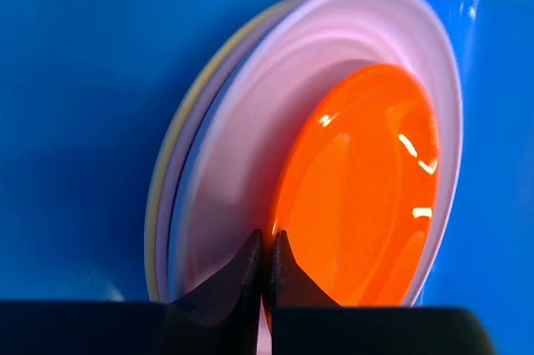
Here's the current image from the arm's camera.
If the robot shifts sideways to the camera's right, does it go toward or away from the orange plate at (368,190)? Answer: toward
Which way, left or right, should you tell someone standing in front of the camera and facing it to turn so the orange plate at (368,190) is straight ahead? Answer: left
